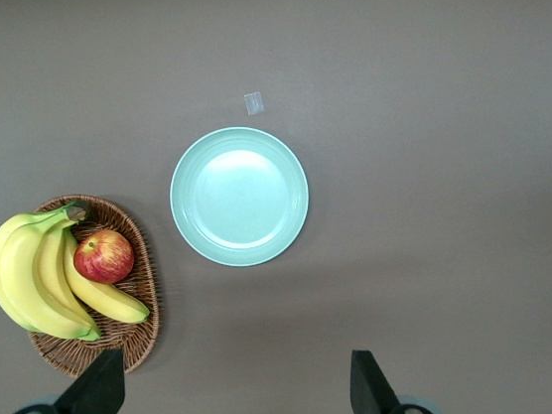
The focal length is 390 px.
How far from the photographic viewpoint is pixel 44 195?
22.76 inches

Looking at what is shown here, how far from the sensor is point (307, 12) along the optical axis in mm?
552

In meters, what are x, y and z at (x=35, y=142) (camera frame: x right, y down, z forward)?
(-0.368, -0.099, 0.573)

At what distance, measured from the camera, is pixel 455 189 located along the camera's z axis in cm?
56.2

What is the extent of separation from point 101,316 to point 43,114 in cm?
31.9

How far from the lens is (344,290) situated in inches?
22.62

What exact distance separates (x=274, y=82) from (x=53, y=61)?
334mm

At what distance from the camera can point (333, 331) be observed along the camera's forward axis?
1.897ft

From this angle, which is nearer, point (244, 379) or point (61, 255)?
point (61, 255)

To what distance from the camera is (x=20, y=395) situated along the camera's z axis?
59.9 cm

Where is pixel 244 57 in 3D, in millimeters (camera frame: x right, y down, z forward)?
(-46, -217, 558)

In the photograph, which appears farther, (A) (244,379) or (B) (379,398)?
(A) (244,379)

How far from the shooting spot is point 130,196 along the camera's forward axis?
0.575m

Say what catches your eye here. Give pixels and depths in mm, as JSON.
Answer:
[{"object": "basket", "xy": [142, 284], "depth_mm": 561}]

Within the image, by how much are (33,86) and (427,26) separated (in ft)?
1.920

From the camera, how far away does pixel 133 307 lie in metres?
0.539

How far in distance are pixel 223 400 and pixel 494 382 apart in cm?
41.1

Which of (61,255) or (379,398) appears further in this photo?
(61,255)
